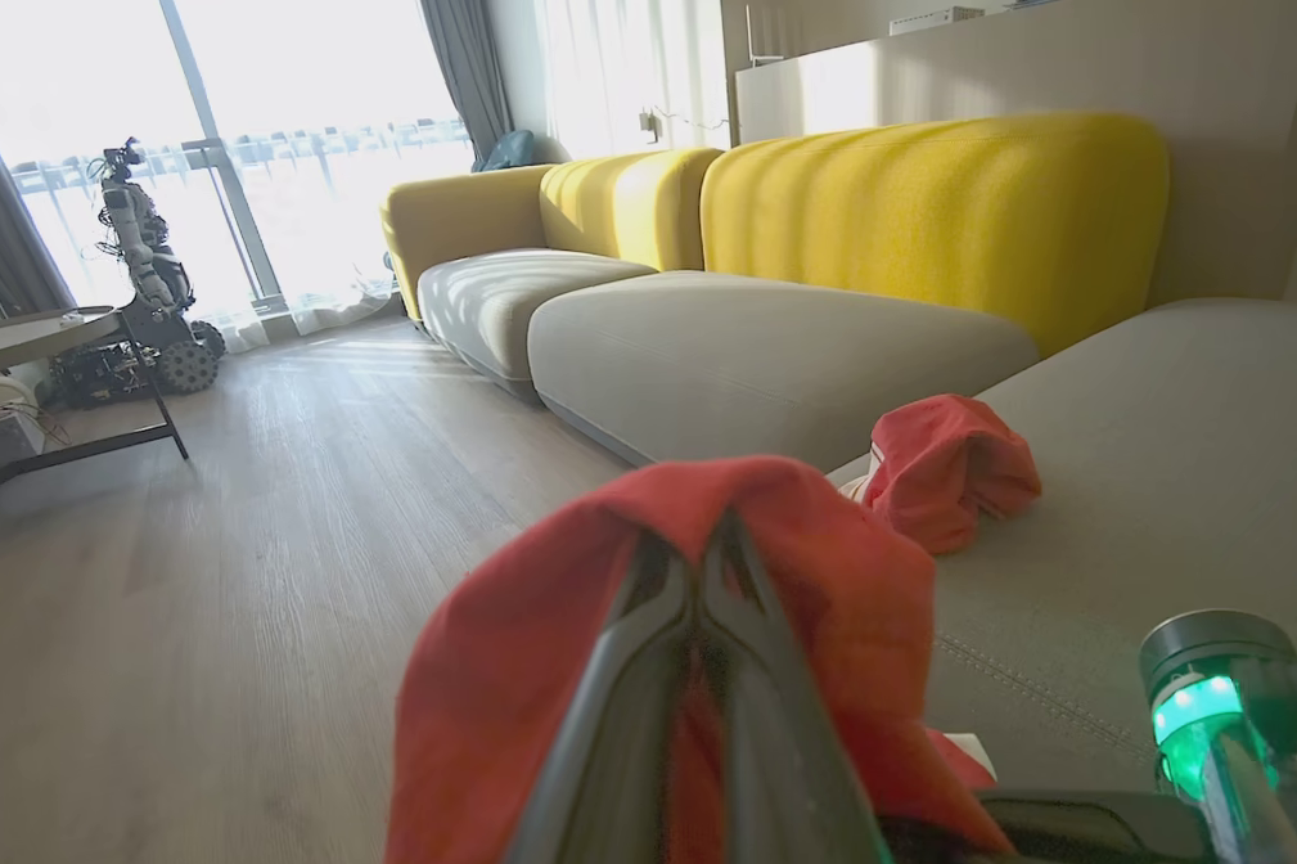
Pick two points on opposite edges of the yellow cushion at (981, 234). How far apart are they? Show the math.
Physical size ≈ 115.8 cm
Opposite edges: (703, 234), (1160, 234)
Size in pixels = 1160 - 703 = 457 px
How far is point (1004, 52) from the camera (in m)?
1.377
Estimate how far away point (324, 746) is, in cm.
86.7
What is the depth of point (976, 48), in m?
1.425
